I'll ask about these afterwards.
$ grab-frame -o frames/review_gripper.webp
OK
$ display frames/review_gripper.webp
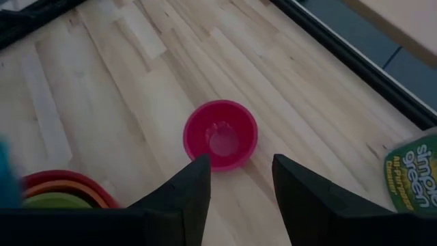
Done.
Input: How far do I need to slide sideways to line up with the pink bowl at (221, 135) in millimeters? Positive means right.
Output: -8
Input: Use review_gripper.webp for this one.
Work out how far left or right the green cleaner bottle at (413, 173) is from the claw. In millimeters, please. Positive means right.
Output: +221
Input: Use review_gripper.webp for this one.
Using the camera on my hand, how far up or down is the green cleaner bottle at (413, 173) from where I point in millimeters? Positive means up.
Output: -93
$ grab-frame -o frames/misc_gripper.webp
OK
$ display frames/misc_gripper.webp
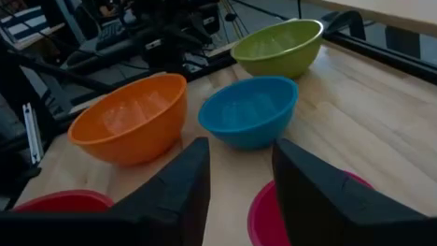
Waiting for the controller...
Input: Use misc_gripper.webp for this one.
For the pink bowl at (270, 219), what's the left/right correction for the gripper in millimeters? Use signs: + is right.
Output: +47
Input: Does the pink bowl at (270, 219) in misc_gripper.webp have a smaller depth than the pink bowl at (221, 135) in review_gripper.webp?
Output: Yes
